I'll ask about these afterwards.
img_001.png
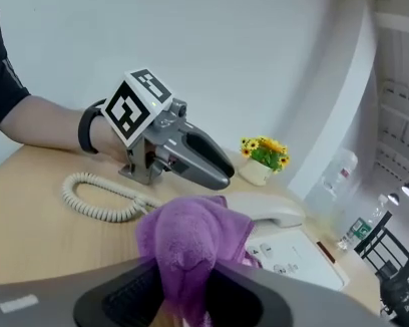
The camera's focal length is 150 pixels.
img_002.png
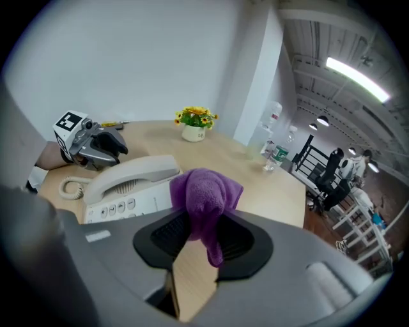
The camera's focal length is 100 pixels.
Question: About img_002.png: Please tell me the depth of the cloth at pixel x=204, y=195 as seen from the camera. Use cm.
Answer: 9.0 centimetres

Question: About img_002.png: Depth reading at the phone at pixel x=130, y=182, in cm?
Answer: 15.0 centimetres

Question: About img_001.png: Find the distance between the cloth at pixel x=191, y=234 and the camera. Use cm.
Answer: 8.5 centimetres

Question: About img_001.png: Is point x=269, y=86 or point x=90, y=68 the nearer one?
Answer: Point x=90, y=68

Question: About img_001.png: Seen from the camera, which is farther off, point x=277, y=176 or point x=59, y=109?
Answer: Point x=277, y=176

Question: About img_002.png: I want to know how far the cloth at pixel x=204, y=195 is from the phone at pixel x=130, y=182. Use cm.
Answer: 15.1 centimetres

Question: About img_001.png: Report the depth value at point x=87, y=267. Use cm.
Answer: 8.9 centimetres

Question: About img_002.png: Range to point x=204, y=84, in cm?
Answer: 77.4 centimetres

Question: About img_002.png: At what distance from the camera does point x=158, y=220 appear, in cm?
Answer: 6.5 centimetres

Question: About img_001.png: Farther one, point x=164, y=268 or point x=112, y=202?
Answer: Point x=112, y=202

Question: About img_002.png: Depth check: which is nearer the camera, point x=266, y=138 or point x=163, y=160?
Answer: Point x=163, y=160

